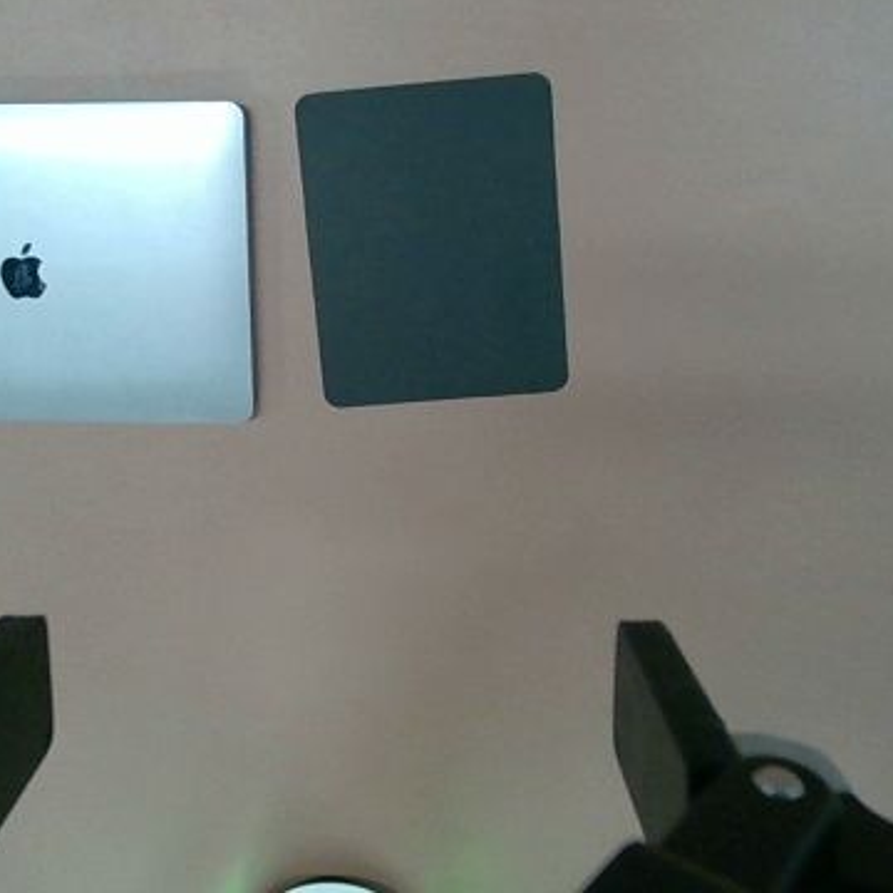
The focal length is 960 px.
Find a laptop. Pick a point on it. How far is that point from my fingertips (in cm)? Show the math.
Where the fingertips would meet: pixel (332, 671), depth ≈ 16.4 cm
Laptop: pixel (18, 261), depth ≈ 63.2 cm
Forward = object depth - fingertip depth = 63.2 - 16.4 = 46.8 cm
Right of the fingertips ≈ -23.6 cm
Down from the fingertips ≈ -9.3 cm
Total distance = √(forward² + right² + down²) = √(46.8² + (-23.6)² + (-9.3)²) = 53.2 cm
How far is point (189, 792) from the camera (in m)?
0.71
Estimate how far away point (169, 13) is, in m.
0.61
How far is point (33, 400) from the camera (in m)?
0.65
